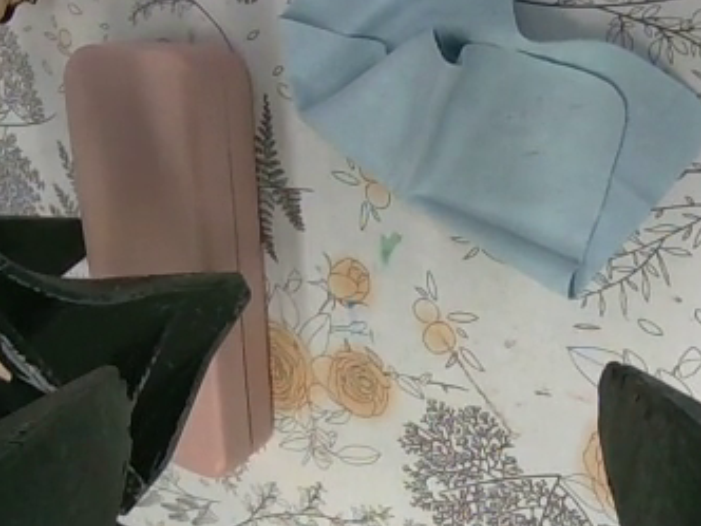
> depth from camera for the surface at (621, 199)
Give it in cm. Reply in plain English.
Its depth is about 22.8 cm.
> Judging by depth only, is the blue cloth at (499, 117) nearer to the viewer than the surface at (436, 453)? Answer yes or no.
yes
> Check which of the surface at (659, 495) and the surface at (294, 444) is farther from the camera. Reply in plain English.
It would be the surface at (294, 444).
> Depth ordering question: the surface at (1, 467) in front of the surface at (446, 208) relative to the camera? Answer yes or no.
yes
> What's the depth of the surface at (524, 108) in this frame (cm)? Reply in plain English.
Depth: 23.7 cm.
